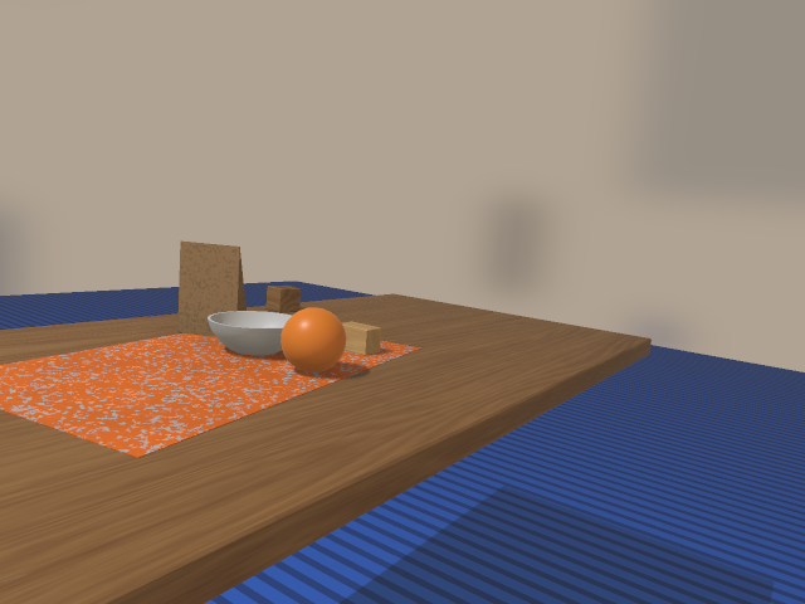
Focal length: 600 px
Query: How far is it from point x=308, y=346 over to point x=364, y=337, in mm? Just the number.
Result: 134
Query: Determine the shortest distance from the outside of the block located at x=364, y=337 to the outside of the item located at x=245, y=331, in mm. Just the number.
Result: 44
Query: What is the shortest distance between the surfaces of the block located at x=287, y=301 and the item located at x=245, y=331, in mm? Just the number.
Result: 212
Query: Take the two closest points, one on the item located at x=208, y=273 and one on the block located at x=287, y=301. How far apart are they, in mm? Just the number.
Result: 176
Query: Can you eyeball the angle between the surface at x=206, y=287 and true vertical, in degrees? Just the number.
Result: 0
